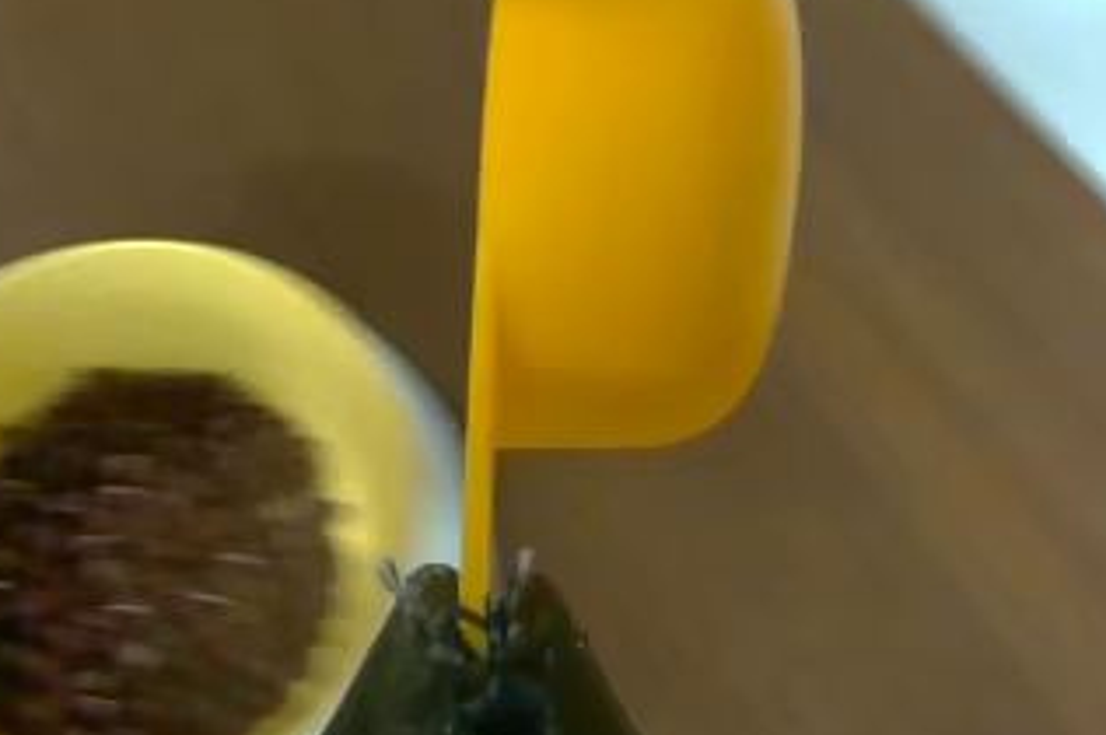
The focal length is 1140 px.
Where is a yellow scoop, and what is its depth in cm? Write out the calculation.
Position in the image: (621, 162)
Edge pixels: (477, 234), (788, 249)
Apparent size = sqrt((788 - 477)**2 + (249 - 234)**2) = 311 px
Real size ~ 2.9 cm
Distance from the camera = focal length * real size / apparent size = 1140 * 2.9 / 311 = 10.6 cm
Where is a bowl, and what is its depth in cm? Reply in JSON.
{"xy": [106, 537], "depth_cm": 25.4}
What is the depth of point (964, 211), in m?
0.396
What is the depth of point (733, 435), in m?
0.342
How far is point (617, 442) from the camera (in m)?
0.110
